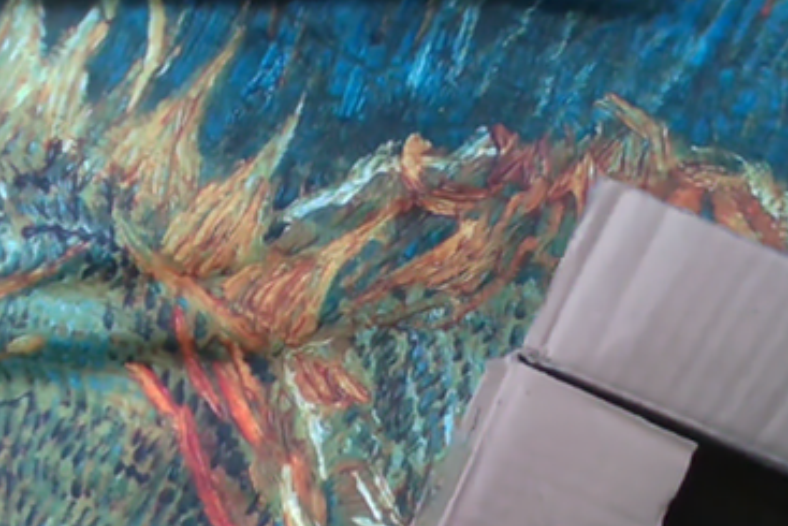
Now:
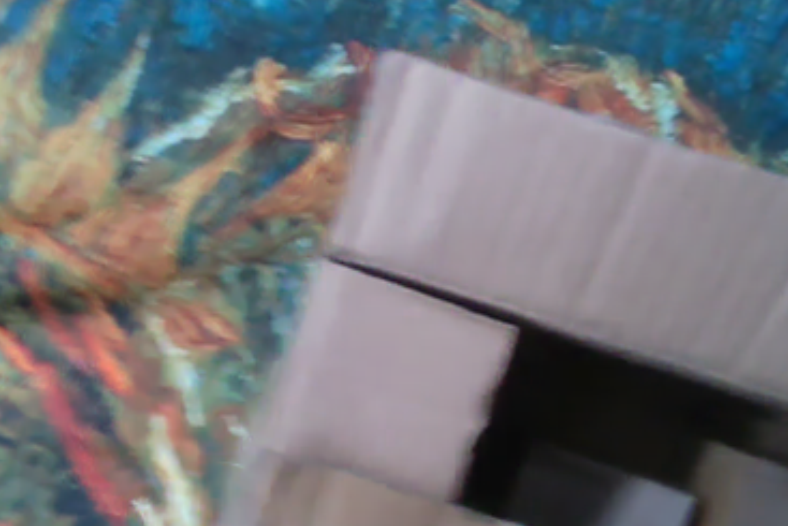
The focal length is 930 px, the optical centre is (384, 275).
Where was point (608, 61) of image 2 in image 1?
[745, 166]
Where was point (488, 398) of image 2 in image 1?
[665, 507]
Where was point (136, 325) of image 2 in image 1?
[272, 377]
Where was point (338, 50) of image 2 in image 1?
[483, 132]
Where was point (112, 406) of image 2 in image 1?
[244, 453]
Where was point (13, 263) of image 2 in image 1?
[165, 309]
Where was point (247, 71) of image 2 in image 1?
[395, 145]
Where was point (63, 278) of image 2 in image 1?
[210, 327]
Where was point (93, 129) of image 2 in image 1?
[244, 187]
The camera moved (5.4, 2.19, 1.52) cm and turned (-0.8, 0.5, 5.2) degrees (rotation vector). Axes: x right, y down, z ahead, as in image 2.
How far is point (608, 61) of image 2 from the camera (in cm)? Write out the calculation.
In image 1: (745, 166)
Lens distortion: small
Without the rotation = (745, 166) rotated by (0.8, -0.5, -5.2) degrees = (724, 121)
Disparity in x = 724 - 608 = 116 px
Pixels from centre = 724 - 384 = 340 px
Depth = (focal length * move right - pixels from centre * move ahead) / disparity = (930 * 5.4 - 340 * 1.52) / 116 = (5022 - 516.8) / 116 = 4505.2 / 116 = 38.8 cm
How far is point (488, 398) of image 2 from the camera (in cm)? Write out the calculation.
In image 1: (665, 507)
Lens distortion: small
Without the rotation = (665, 507) rotated by (0.8, -0.5, -5.2) degrees = (674, 467)
Disparity in x = 674 - 488 = 186 px
Pixels from centre = 674 - 384 = 290 px
Depth = (focal length * move right - pixels from centre * move ahead) / disparity = (930 * 5.4 - 290 * 1.52) / 186 = (5022 - 440.8) / 186 = 4581.2 / 186 = 24.6 cm
